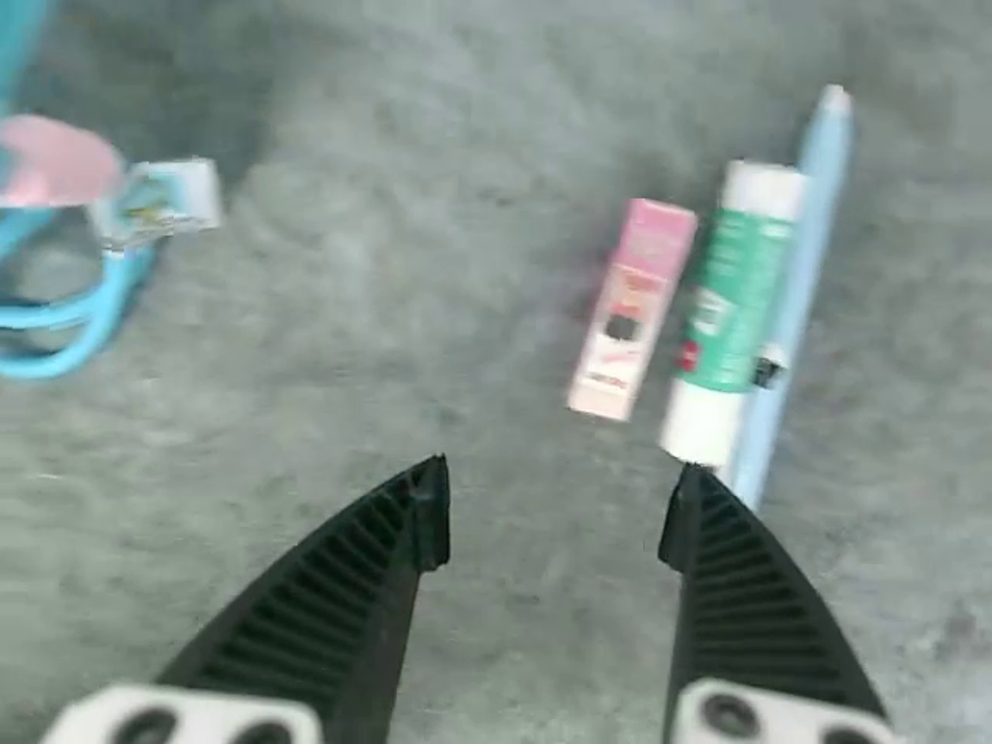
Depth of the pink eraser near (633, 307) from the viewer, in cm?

about 18.8 cm

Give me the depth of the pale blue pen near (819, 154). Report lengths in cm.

about 18.8 cm

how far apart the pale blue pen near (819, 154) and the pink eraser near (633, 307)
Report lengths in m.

about 0.064 m

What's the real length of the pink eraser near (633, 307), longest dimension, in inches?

about 2.3 in

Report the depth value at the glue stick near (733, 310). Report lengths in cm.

about 18.7 cm

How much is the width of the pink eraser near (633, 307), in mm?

about 19 mm

